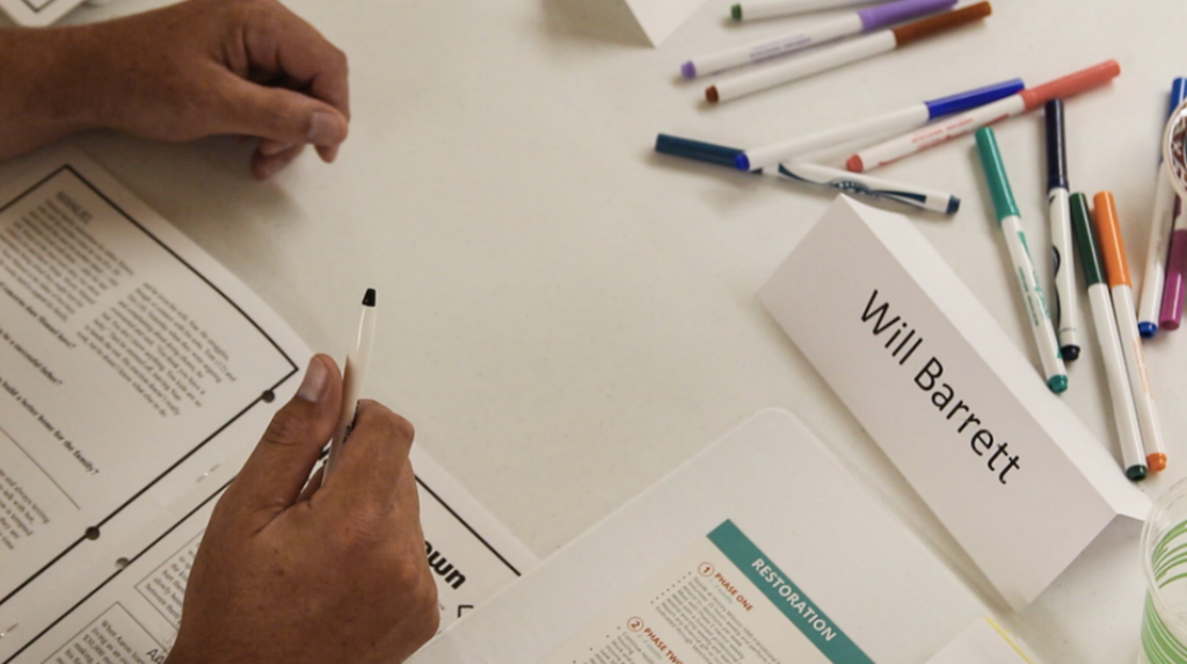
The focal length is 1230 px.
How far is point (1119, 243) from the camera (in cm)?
53.6
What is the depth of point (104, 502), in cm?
48.8
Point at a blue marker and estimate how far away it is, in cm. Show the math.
Pixel: (812, 174)
Edges: (655, 141), (959, 205)
Span in the image = √((959 - 655)² + (205 - 141)²) = 311 px
True span ≈ 14.0 cm
Distance = focal length × true span / span in the image = 1230 × 14.0 / 311 = 55.4 cm
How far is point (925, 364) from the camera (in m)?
0.496
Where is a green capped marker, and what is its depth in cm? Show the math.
Pixel: (1108, 341)
Edges: (1076, 194), (1140, 478)
Span in the image = √((1140 - 1076)² + (478 - 194)²) = 291 px
True span ≈ 12.4 cm
Distance = focal length × true span / span in the image = 1230 × 12.4 / 291 = 52.4 cm
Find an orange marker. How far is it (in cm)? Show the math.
Pixel: (1128, 326)
Edges: (1101, 191), (1156, 471)
Span in the image = √((1156 - 1101)² + (471 - 191)²) = 285 px
True span ≈ 12.2 cm
Distance = focal length × true span / span in the image = 1230 × 12.2 / 285 = 52.7 cm
